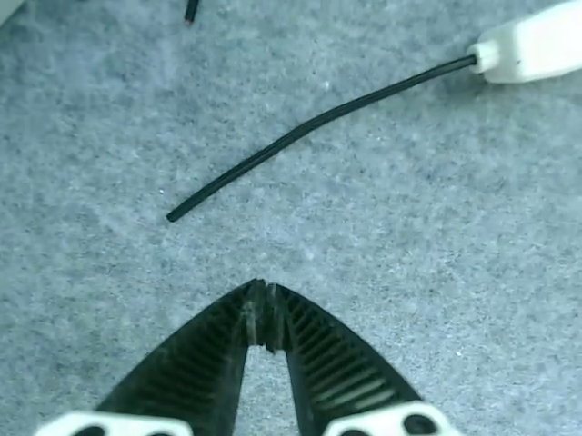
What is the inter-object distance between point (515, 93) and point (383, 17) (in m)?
0.060

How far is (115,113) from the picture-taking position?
15.9 centimetres

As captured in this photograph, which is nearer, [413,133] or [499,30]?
[499,30]

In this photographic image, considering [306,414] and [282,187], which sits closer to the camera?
[306,414]

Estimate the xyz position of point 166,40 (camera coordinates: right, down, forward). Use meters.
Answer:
(-0.049, -0.065, 0.151)

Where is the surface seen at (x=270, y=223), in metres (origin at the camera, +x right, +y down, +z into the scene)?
(-0.013, 0.002, 0.175)

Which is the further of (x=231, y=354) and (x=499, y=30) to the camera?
(x=499, y=30)

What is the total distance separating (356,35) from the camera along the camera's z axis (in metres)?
0.153

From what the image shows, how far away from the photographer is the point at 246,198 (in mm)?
171

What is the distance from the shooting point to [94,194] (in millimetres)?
168

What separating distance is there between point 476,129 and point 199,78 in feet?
0.365

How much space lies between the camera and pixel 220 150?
0.165 metres

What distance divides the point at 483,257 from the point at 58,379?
0.206 metres

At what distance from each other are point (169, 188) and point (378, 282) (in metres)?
0.100

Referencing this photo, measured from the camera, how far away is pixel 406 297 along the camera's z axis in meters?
0.189

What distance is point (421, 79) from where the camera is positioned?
0.148 metres

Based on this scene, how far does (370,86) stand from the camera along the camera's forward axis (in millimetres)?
159
